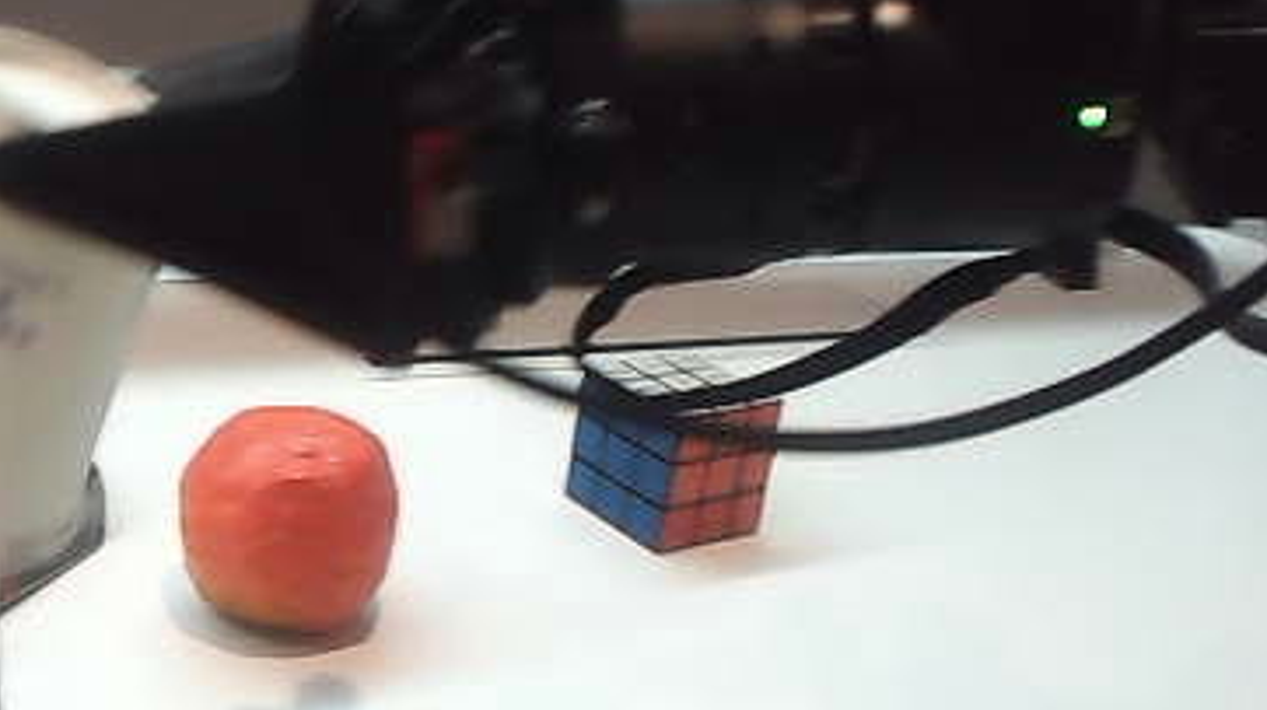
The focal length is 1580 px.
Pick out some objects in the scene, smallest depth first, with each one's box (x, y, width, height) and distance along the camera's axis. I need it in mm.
red apple: [178, 406, 221, 227]; 483 mm
rubik's cube: [567, 360, 213, 193]; 599 mm

